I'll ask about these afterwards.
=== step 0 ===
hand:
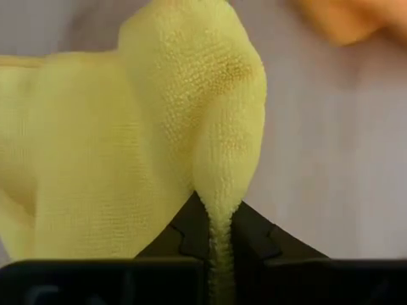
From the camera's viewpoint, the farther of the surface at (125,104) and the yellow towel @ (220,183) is the surface at (125,104).
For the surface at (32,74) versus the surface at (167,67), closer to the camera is the surface at (167,67).
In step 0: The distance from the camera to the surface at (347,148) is 0.184 meters.
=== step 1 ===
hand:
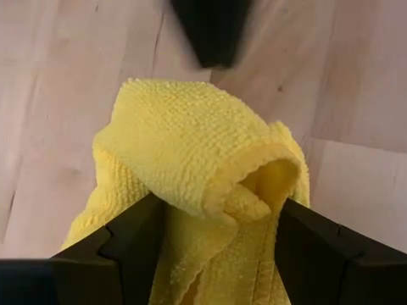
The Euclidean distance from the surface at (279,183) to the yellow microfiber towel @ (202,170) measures 0.030 meters.
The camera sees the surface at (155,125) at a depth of 0.087 meters.
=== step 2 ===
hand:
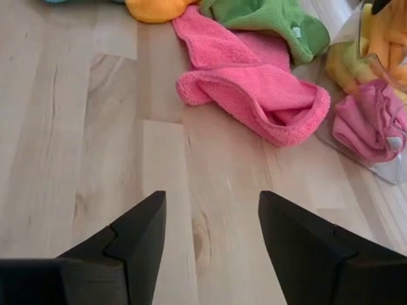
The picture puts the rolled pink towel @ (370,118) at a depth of 0.339 meters.
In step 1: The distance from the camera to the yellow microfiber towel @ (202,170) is 0.075 meters.
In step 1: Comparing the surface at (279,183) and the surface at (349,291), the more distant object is the surface at (279,183).
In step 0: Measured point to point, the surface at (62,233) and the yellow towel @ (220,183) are 0.087 meters apart.
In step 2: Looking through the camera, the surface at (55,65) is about 0.253 meters away.
